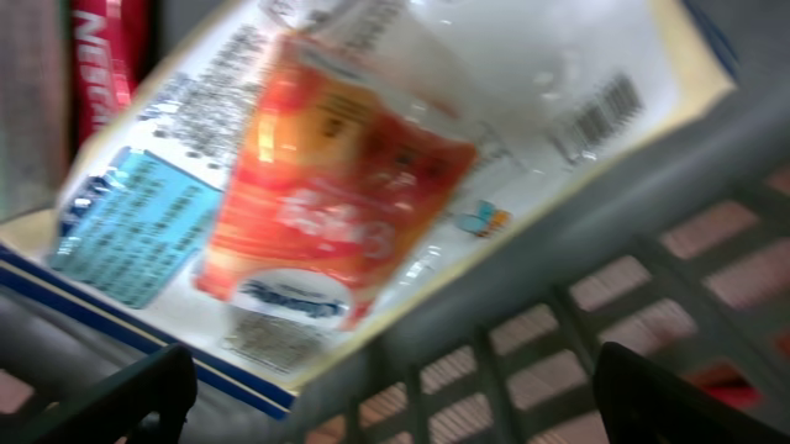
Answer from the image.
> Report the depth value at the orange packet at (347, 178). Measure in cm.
The camera is 9.7 cm from the orange packet at (347, 178).
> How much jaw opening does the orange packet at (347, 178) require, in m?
I'd estimate 0.051 m.
